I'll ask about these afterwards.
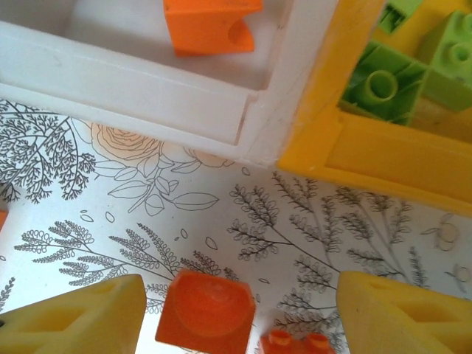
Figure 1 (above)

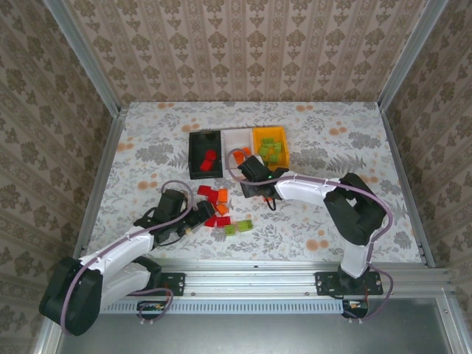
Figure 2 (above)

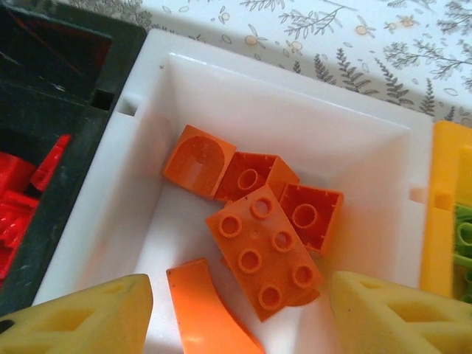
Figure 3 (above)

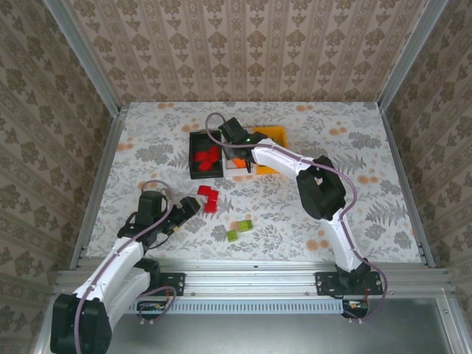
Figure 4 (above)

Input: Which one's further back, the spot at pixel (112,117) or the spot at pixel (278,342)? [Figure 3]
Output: The spot at pixel (278,342)
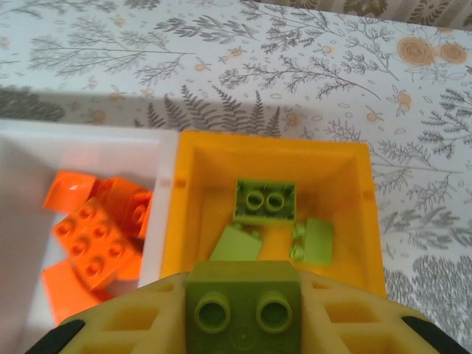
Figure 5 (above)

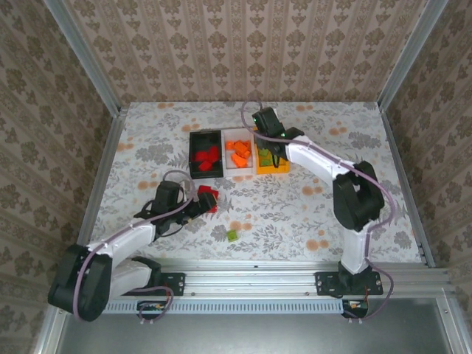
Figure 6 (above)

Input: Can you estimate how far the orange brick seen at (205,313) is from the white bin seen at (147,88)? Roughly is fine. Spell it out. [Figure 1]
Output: Three inches
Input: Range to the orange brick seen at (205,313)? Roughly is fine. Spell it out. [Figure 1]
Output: Four inches
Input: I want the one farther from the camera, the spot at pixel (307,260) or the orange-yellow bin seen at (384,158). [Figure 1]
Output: The spot at pixel (307,260)
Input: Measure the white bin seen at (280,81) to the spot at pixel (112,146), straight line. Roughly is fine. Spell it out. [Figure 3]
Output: Three inches
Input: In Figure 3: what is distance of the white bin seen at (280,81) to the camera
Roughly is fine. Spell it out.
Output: Four inches
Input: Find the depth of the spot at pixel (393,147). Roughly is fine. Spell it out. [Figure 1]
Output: Four inches
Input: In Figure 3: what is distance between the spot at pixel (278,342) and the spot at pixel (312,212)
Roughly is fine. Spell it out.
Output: Three inches
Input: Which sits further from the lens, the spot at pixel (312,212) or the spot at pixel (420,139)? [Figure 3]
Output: The spot at pixel (312,212)
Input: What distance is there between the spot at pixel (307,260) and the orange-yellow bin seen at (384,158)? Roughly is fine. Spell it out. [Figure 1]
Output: Two inches
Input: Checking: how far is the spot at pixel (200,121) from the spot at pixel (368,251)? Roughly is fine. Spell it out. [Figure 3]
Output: Four inches
